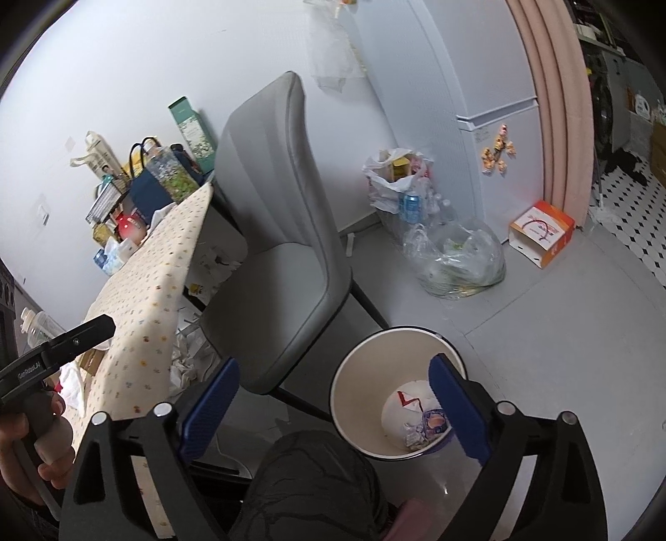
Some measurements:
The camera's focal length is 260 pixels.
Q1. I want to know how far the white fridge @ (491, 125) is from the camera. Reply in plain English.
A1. The distance from the camera to the white fridge @ (491, 125) is 56.6 cm.

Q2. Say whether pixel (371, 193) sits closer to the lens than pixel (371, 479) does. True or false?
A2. False

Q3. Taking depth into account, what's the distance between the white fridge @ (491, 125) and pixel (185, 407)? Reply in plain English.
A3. From the white fridge @ (491, 125) to pixel (185, 407) it is 91.5 cm.

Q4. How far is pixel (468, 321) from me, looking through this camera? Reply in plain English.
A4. The range from the camera to pixel (468, 321) is 81.0 cm.

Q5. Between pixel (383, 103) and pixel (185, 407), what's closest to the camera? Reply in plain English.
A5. Of pixel (383, 103) and pixel (185, 407), the shallower in depth is pixel (185, 407).

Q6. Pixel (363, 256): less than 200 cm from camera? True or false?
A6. True

